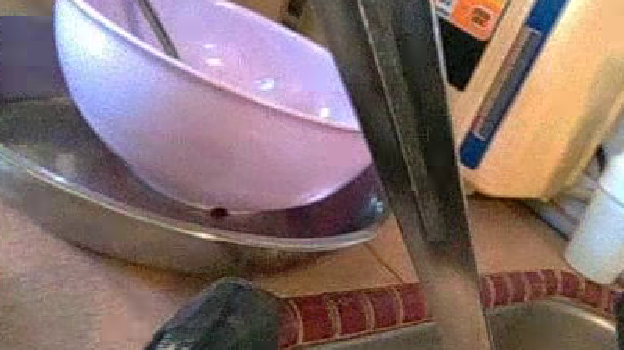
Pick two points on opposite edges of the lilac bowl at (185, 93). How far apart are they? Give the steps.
True size ≈ 12.2 cm
Edge pixels: (54, 40), (367, 168)
Apparent size = √((367 − 54)² + (168 − 40)²) = 338 px
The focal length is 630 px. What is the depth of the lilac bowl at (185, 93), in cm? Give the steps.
Depth = focal length × true size / apparent size = 630 × 12.2 / 338 = 22.7 cm
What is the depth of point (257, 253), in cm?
20.6
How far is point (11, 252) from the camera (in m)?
0.192
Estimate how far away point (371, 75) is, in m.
0.065
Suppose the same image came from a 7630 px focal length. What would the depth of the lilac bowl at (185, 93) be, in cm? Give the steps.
Depth = focal length × true size / apparent size = 7630 × 12.2 / 338 = 275.4 cm
